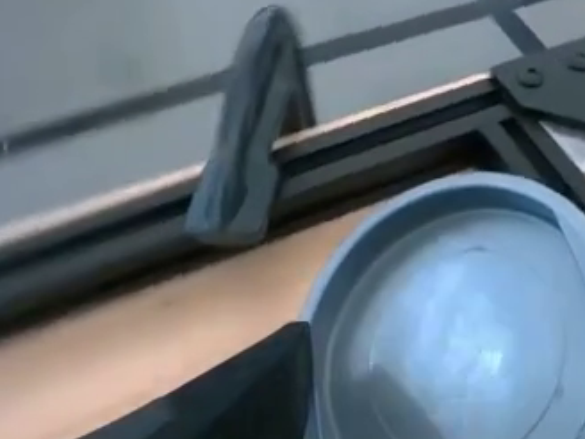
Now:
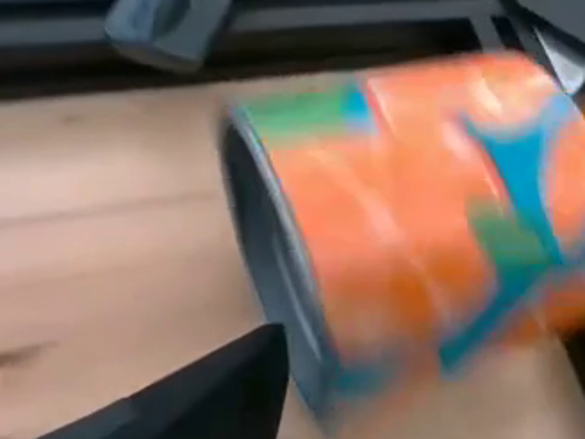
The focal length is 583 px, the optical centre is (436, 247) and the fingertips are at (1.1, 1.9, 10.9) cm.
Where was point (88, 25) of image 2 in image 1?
[175, 224]
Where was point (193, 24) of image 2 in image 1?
[252, 203]
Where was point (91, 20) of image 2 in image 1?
[177, 218]
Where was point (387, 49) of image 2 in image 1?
[415, 172]
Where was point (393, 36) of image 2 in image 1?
[417, 162]
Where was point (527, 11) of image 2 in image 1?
[528, 109]
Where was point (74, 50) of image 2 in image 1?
[166, 249]
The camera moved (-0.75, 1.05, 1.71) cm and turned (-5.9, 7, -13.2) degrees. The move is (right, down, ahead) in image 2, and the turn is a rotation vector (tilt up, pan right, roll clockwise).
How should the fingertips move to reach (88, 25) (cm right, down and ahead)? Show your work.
In image 1: (175, 224)
Lens distortion: small
Without the rotation = (175, 224) rotated by (5.9, -7, 13.2) degrees = (100, 88)
Parallax in y = 88 − 25 = 63 px
Pixels from centre = 88 − 247 = -159 px
Depth = (focal length × move down − pixels from centre × move ahead) / parallax = (583 × 1.05 − (-159) × 1.71) / 63 = (612.15 − (-271.89)) / 63 = 884.04 / 63 = 14.0 cm
Right of the camera ≈ -8.5 cm
Down from the camera ≈ -5.4 cm
Offset = (right, down, depth) − fingertips = (-8.5, -5.4, 14.0) − (1.1, 1.9, 10.9) = (-9.6, -7.3, 3.1) cm
Between the fingers? no
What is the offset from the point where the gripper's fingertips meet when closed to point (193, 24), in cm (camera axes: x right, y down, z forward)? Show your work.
In image 1: (252, 203)
Lens distortion: small
Without the rotation = (252, 203) rotated by (5.9, -7, 13.2) degrees = (190, 87)
Parallax in y = 87 − 24 = 63 px
Pixels from centre = 87 − 247 = -160 px
Depth = (focal length × move down − pixels from centre × move ahead) / parallax = (583 × 1.05 − (-160) × 1.71) / 63 = (612.15 − (-273.6)) / 63 = 885.75 / 63 = 14.1 cm
Right of the camera = (x − centre x) × depth / focal length = (193 − 436) × 14.1 / 583 = -5.9 cm
Down from the camera = (y − centre y) × depth / focal length = (24 − 247) × 14.1 / 583 = -5.4 cm
Offset = (right, down, depth) − fingertips = (-5.9, -5.4, 14.1) − (1.1, 1.9, 10.9) = (-7.0, -7.3, 3.2) cm
Between the fingers? no
